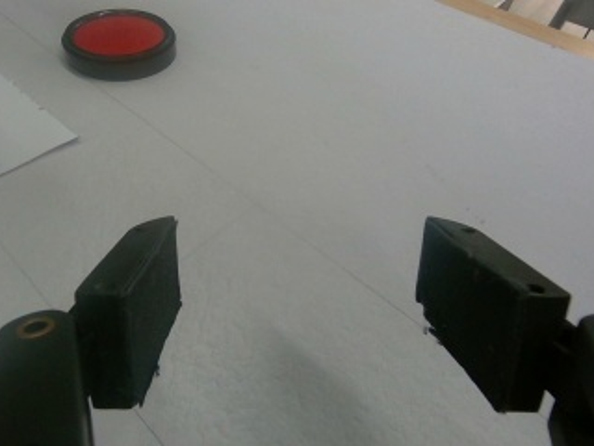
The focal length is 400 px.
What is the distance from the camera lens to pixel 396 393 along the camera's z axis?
0.458ft

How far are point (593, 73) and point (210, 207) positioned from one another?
1.011ft

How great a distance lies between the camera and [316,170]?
0.21 metres

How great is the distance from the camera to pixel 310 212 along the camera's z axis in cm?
18.7

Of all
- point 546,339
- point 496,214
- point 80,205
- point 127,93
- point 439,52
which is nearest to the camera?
point 546,339

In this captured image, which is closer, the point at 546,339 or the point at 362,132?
the point at 546,339

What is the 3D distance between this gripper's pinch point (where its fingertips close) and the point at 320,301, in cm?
5.1

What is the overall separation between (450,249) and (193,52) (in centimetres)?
23.4

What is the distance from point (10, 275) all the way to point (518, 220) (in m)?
0.22

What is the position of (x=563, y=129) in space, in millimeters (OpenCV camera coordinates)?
(163, -58, 261)

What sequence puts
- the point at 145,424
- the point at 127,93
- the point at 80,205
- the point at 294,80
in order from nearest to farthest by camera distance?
1. the point at 145,424
2. the point at 80,205
3. the point at 127,93
4. the point at 294,80

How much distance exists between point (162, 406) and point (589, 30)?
189.4 cm

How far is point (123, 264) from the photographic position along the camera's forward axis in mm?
72

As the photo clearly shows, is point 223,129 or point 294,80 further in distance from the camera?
point 294,80

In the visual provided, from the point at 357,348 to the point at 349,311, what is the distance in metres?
0.01

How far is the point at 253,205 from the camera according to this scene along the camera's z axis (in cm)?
18.4

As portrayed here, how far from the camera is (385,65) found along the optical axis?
283 mm

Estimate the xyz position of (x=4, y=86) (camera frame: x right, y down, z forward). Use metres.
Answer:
(-0.167, -0.078, 0.214)

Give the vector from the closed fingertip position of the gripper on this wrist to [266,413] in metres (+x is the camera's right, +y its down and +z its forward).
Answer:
(-0.009, 0.053, 0.016)

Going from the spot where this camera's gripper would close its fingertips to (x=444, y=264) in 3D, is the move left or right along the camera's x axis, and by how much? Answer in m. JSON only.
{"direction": "right", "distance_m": 0.033}

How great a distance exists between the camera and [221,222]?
176mm

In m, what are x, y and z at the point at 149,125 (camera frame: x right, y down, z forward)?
(-0.079, -0.052, 0.210)

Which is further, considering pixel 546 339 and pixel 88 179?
pixel 88 179

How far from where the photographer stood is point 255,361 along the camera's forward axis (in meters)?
0.14

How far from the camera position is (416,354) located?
150mm

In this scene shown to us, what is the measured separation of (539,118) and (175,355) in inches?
10.20

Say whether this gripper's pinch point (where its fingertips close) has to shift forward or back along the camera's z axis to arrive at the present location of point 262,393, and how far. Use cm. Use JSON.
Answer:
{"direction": "forward", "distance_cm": 2.0}
